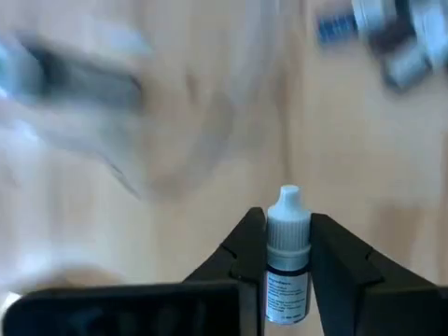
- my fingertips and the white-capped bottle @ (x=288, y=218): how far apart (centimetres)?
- 2.5 cm.
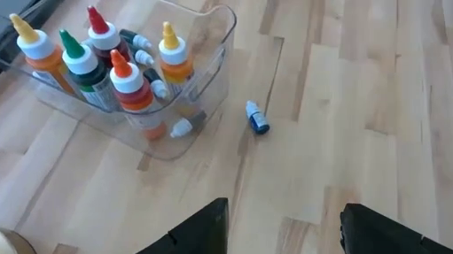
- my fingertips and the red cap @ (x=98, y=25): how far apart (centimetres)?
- 30.7 cm.
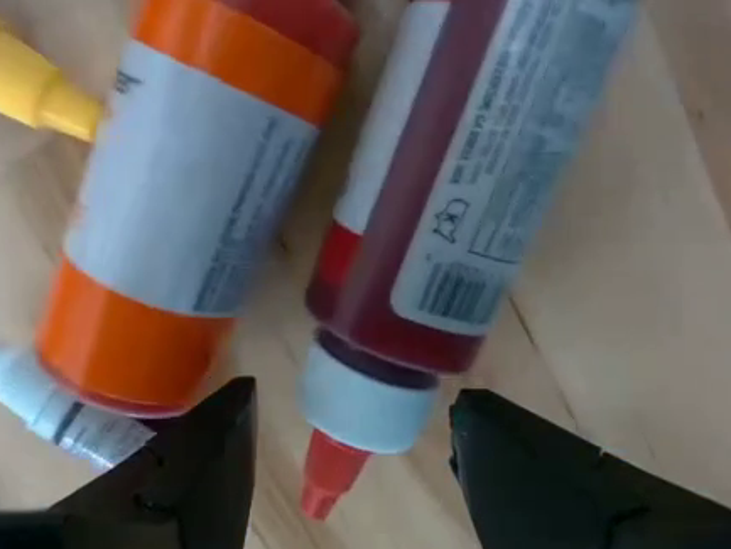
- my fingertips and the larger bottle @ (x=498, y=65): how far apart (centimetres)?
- 6.5 cm.
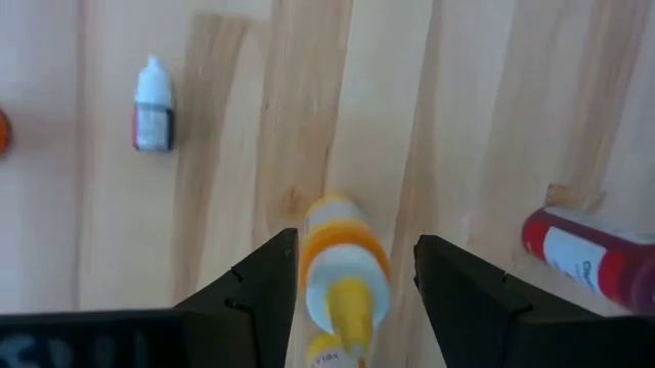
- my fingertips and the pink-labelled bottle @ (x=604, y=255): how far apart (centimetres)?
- 11.9 cm.
